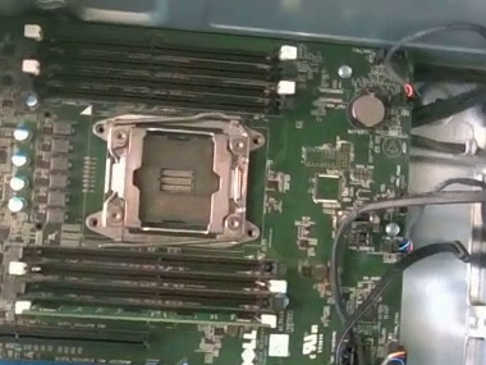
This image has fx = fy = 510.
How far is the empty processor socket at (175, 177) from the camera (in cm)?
30.6
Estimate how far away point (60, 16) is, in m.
0.300
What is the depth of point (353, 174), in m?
0.311
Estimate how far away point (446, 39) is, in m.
0.294
